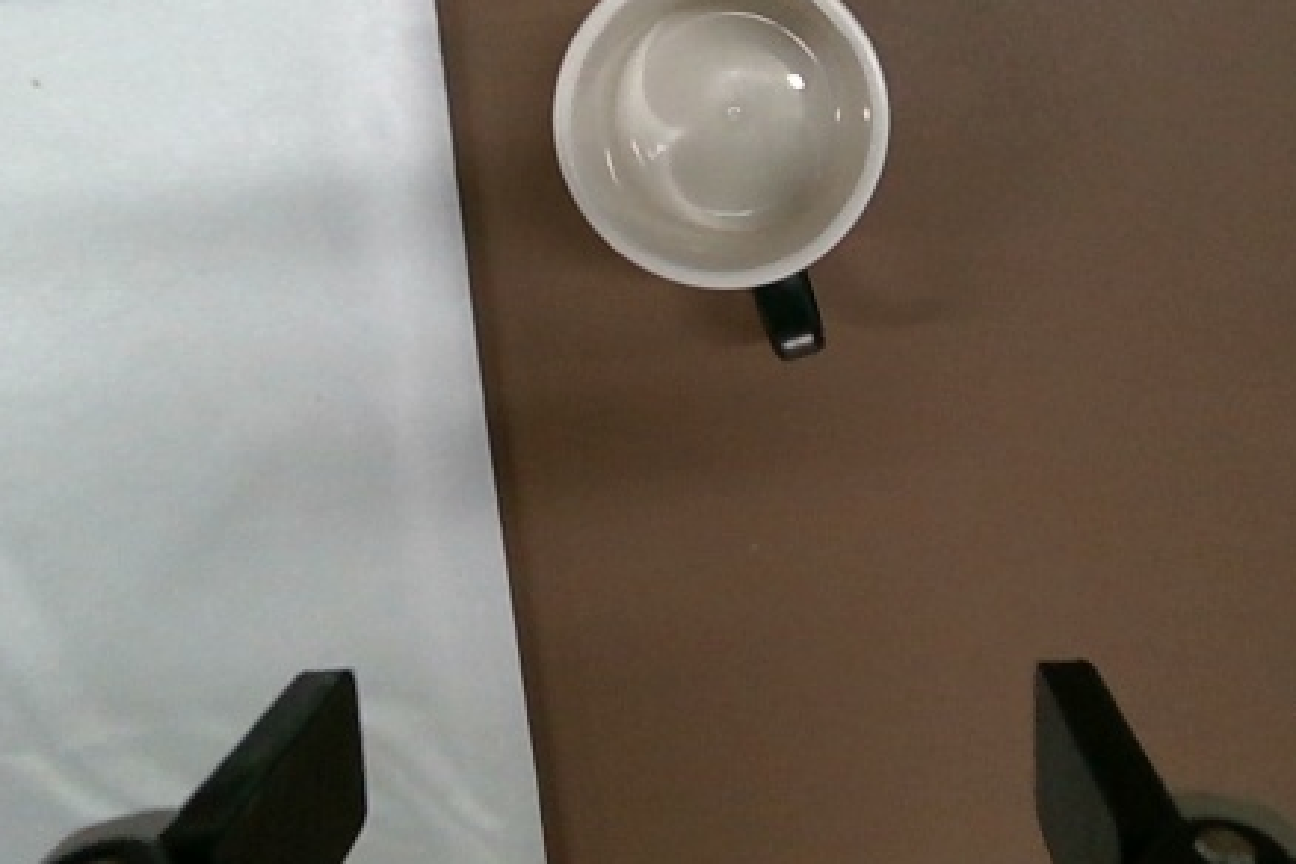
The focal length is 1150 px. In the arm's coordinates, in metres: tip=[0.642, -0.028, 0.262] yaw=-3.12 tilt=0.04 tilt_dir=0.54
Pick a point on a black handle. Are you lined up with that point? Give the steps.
Black handle: pixel (785, 303)
Spot straight below the gripper: (762, 331)
Gap right in the picture ~ 0.008 m
Gap up in the picture ~ 0.017 m
Picture right, in the arm's axes = (cos(yaw), sin(yaw)) = (cos(-3.12), sin(-3.12)) = (-1.000, -0.022)
Picture up, in the arm's axes = (-sin(yaw), cos(yaw)) = (0.022, -1.000)
Move = gap right * picture right + gap up * picture up = 0.008 * (-1.000, -0.022) + 0.017 * (0.022, -1.000) = (-0.008, -0.017) m
Target = tip + move = (0.642, -0.028) + (-0.008, -0.017) = (0.634, -0.045) m
Distance to move = sqrt((-0.008)**2 + (-0.017)**2) = 0.019 m
Lined up (within 0.02 m)? 0.019 < 0.02, so yes
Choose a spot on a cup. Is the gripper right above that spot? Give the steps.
Cup: pixel (720, 99)
Spot straight below the gripper: (762, 331)
Gap right in the picture ~ -0.014 m
Gap up in the picture ~ 0.085 m
Picture right, in the arm's axes = (cos(yaw), sin(yaw)) = (cos(-3.12), sin(-3.12)) = (-1.000, -0.022)
Picture up, in the arm's axes = (-sin(yaw), cos(yaw)) = (0.022, -1.000)
Move = gap right * picture right + gap up * picture up = -0.014 * (-1.000, -0.022) + 0.085 * (0.022, -1.000) = (0.016, -0.085) m
Target = tip + move = (0.642, -0.028) + (0.016, -0.085) = (0.658, -0.113) m
Distance to move = sqrt(0.016**2 + (-0.085)**2) = 0.086 m
Lined up (within 0.02 m)? 0.086 >= 0.02, so no
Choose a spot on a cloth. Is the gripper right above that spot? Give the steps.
Cloth: pixel (155, 421)
Spot straight below the gripper: (762, 331)
Gap right in the picture ~ -0.232 m
Gap up in the picture ~ -0.033 m
Picture right, in the arm's axes = (cos(yaw), sin(yaw)) = (cos(-3.12), sin(-3.12)) = (-1.000, -0.022)
Picture up, in the arm's axes = (-sin(yaw), cos(yaw)) = (0.022, -1.000)
Move = gap right * picture right + gap up * picture up = -0.232 * (-1.000, -0.022) + (-0.033) * (0.022, -1.000) = (0.231, 0.038) m
Target = tip + move = (0.642, -0.028) + (0.231, 0.038) = (0.873, 0.010) m
Distance to move = sqrt(0.231**2 + 0.038**2) = 0.234 m
Lined up (within 0.02 m)? 0.234 >= 0.02, so no
